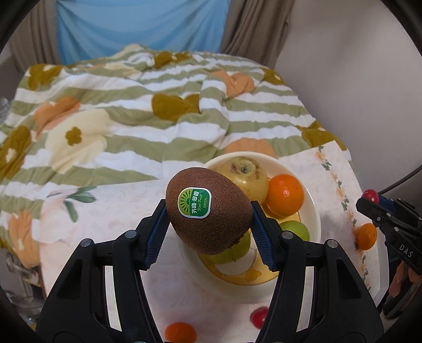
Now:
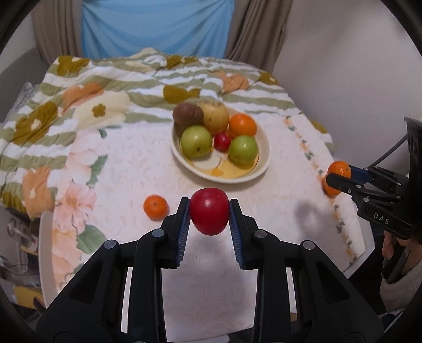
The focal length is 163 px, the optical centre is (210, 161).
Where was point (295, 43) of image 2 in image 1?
[301, 37]
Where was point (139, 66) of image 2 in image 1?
[121, 68]
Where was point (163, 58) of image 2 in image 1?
[150, 56]
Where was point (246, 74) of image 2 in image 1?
[249, 72]
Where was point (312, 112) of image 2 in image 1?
[322, 116]
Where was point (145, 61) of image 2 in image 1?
[129, 61]
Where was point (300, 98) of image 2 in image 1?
[308, 100]
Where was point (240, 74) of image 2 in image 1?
[243, 73]
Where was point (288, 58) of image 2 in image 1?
[293, 54]
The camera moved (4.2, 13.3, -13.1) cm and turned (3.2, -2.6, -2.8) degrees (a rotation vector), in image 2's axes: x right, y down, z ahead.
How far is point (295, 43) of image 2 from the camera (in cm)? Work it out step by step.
In image 1: (301, 37)
Lens distortion: too large to triangulate
Depth ≈ 87.5 cm
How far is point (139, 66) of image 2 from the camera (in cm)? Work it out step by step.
In image 1: (121, 68)
Lens distortion: too large to triangulate
Depth ≈ 78.7 cm
